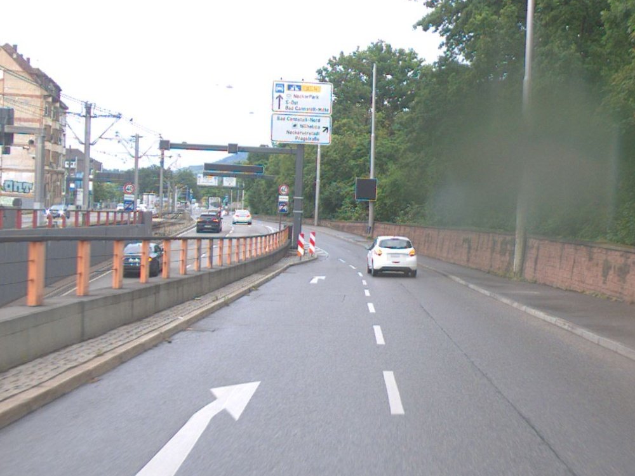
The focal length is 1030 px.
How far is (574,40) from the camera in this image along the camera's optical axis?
42.9 meters

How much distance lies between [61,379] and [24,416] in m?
1.33

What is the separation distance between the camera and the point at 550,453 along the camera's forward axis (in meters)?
7.28

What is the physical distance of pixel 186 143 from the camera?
2122 inches

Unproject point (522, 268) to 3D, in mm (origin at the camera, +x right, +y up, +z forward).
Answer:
(7141, -1014, 35341)

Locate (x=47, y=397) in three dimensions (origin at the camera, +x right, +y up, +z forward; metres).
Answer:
(-2.35, -1.33, 9.28)

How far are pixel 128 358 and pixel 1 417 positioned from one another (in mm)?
4348

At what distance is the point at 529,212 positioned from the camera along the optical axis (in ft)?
116

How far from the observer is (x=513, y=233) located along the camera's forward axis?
3747cm

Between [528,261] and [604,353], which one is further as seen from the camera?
[528,261]

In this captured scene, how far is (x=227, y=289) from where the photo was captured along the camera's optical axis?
84.8 feet

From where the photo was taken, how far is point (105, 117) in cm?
6861

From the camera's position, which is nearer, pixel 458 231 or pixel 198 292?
pixel 198 292

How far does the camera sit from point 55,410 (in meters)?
8.93

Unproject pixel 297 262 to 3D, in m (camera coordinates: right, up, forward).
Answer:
(-0.90, -1.09, 48.59)

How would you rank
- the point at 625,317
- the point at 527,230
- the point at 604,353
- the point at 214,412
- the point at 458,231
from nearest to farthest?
the point at 214,412 < the point at 604,353 < the point at 625,317 < the point at 527,230 < the point at 458,231

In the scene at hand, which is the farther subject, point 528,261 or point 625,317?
point 528,261

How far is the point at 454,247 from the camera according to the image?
48.9 meters

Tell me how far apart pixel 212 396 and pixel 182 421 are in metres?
1.60

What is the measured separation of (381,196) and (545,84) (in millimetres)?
36555

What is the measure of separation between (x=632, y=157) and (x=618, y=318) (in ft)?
30.0

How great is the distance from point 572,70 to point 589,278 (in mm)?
16103

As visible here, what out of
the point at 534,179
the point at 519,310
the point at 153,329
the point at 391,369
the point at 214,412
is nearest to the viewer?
the point at 214,412
